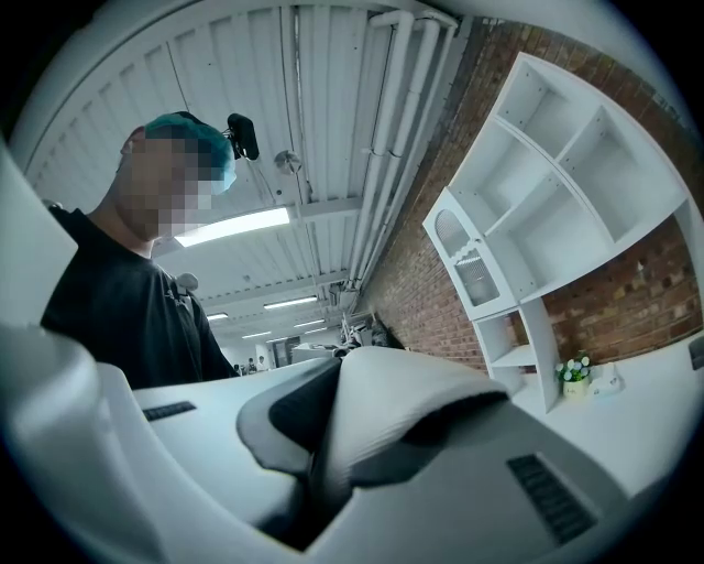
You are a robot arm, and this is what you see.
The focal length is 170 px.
Input: What's the distance to the spot at pixel (x=466, y=169) from the camera position?
Output: 62 centimeters
Input: How much is the distance from the spot at pixel (x=466, y=169) to the spot at pixel (x=318, y=334)?
Output: 391 centimeters
Input: How far away from the viewer does the spot at pixel (x=372, y=307) sit?
Output: 364 centimeters
Input: Less than 600 centimeters from the camera: is that where the spot at pixel (x=318, y=334) is?
Output: yes
Input: Distance, the spot at pixel (x=372, y=307) to the spot at pixel (x=338, y=303)?
Output: 80 centimeters
Input: Estimate the distance between the camera and the spot at pixel (x=338, y=303).
Output: 384 centimeters
Input: What's the depth to the spot at pixel (x=371, y=314)?
Output: 355 centimeters
